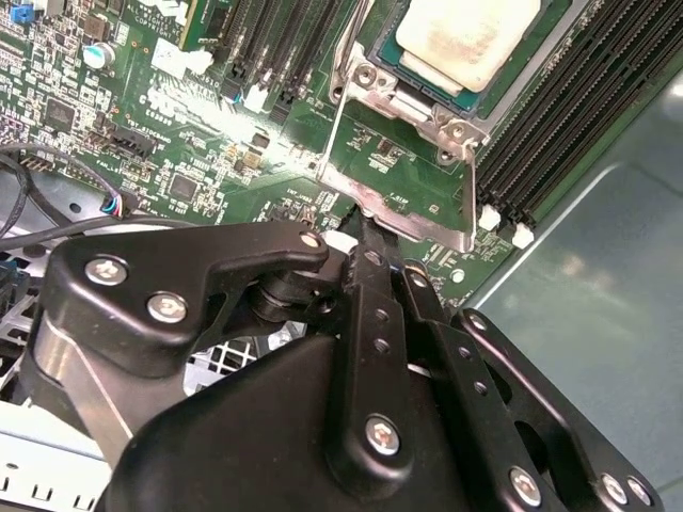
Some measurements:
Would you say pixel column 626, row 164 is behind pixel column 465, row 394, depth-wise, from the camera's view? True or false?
True.
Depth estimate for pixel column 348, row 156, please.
193 millimeters.
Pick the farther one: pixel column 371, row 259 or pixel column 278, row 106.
Pixel column 278, row 106.
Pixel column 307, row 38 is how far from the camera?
165 millimeters.
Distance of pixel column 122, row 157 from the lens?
193 millimeters.
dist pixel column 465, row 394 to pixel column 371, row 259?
53 millimeters.
